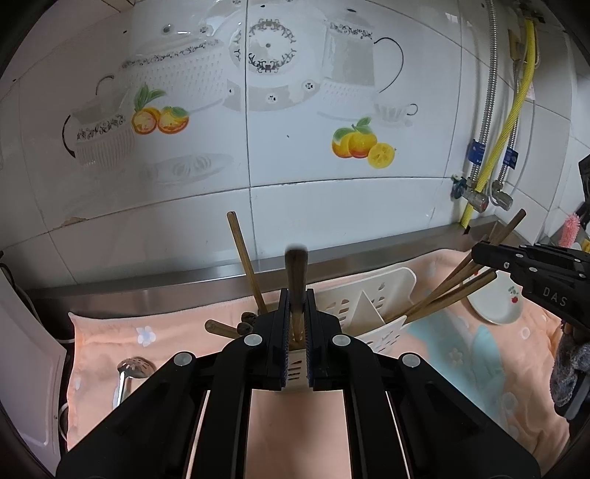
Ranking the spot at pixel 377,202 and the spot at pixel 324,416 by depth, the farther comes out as the spot at pixel 377,202.
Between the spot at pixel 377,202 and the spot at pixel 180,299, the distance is 32.3 cm.
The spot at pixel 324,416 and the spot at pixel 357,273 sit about 22.5 cm from each other.
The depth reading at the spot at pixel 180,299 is 28.6 cm.
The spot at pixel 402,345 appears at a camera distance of 31.8 cm.
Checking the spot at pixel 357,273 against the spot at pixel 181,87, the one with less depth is the spot at pixel 181,87.
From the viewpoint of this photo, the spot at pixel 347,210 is 31.6 cm away.
